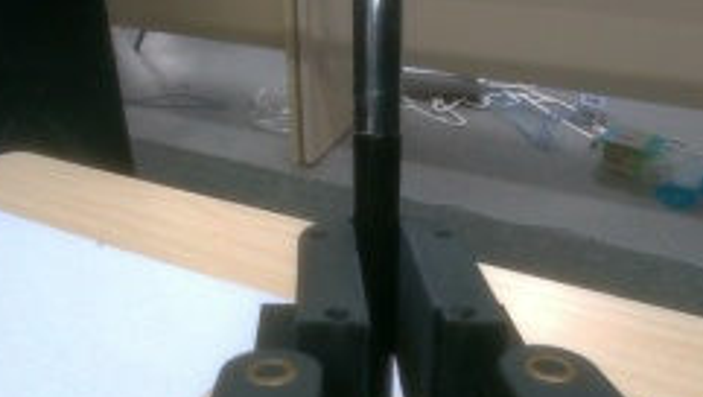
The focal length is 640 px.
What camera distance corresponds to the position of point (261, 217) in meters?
0.453

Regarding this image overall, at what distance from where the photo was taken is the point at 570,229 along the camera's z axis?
5.272 feet

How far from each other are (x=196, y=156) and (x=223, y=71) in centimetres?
70.9

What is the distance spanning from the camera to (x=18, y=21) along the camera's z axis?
1.146m

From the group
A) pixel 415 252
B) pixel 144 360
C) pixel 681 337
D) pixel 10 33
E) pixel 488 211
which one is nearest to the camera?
pixel 415 252

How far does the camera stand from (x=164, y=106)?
7.442 feet

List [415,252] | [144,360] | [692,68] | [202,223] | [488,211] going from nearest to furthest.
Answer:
[415,252] → [144,360] → [202,223] → [692,68] → [488,211]

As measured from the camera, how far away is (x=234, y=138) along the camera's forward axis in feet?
6.691

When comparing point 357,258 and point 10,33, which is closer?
point 357,258

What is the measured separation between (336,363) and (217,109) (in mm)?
2246

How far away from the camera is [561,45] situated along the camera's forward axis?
1.465m

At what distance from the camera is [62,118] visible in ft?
4.160

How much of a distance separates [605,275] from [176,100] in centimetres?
158.3

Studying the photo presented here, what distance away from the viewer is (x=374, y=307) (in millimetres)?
98

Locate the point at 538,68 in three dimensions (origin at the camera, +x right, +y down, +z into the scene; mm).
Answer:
(432, -301, 1515)

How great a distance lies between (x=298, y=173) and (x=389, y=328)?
5.806ft

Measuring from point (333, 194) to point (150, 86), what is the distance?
3.536ft

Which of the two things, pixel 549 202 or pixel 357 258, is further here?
pixel 549 202

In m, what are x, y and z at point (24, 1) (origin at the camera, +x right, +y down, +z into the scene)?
(-0.594, -0.358, 1.132)

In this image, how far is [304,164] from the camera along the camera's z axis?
1.879m

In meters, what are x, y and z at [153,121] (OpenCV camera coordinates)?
(-0.683, -0.265, 2.159)

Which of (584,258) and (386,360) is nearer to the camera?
(386,360)

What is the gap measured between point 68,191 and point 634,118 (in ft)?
6.336
